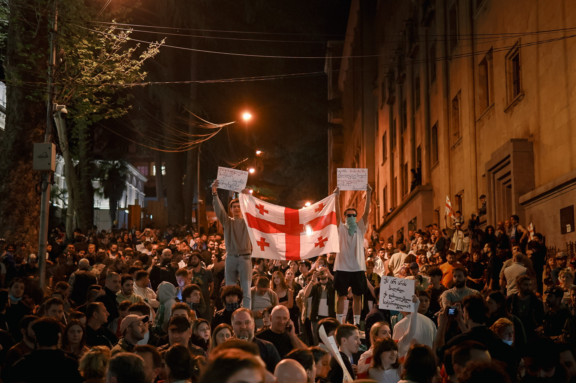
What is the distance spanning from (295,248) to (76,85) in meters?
11.5

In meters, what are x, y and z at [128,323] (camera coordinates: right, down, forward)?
(-1.88, 1.55, 7.68)

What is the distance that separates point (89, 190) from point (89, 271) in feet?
81.2

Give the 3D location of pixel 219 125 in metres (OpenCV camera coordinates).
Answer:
(-4.10, -3.99, 39.28)

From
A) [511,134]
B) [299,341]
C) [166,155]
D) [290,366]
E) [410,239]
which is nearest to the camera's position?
[290,366]

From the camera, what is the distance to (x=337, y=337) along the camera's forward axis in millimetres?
7633

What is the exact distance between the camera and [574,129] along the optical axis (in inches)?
627

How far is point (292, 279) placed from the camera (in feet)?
46.0

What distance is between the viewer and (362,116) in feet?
180

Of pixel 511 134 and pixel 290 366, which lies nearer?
pixel 290 366

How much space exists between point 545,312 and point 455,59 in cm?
1756

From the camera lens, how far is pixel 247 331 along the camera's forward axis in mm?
7629

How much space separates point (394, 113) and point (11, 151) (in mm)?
27150

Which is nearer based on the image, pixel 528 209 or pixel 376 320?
pixel 376 320

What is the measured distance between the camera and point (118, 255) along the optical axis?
20.0m

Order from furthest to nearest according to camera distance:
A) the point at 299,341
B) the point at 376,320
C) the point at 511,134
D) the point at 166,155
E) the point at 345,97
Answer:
the point at 345,97 → the point at 166,155 → the point at 511,134 → the point at 376,320 → the point at 299,341

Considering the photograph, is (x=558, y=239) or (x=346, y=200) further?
(x=346, y=200)

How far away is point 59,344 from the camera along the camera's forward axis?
27.6 ft

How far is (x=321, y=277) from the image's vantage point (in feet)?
41.8

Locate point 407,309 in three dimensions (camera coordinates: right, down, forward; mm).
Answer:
(1615, 1606, 8836)

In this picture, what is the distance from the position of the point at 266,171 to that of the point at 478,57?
27628mm

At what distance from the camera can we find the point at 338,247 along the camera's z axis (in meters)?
12.5

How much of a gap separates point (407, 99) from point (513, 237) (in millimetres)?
20759
